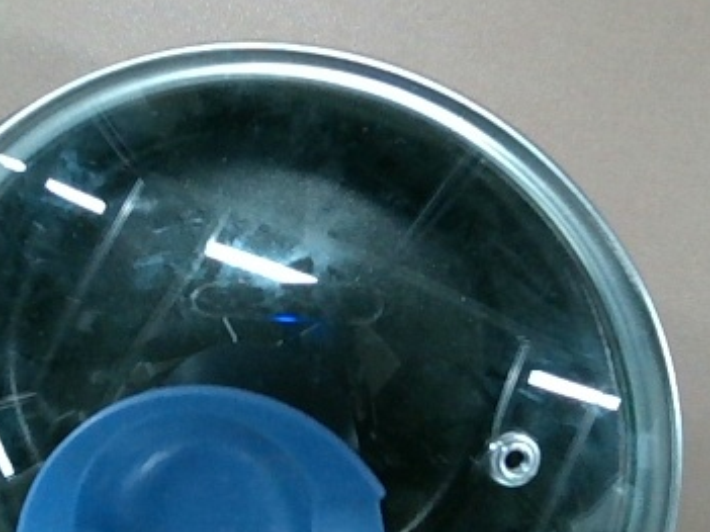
Which is nearer in depth, the spot at x=292, y=150 or the spot at x=634, y=176? Reply in plain English.
=> Should be the spot at x=292, y=150.
Which is nearer in depth, the spot at x=375, y=53 or the spot at x=634, y=318? Reply in plain English.
=> Should be the spot at x=634, y=318.
How far back from the lens is the spot at x=259, y=87, in mm? Reply in plain English.
=> Roughly 162 mm from the viewpoint.
For this image, determine the depth of the spot at x=87, y=85. (Unit: mm) Reply in plain English.
=> Roughly 158 mm.
Is the spot at x=174, y=253 less than 90 mm out from the lens?
=> no
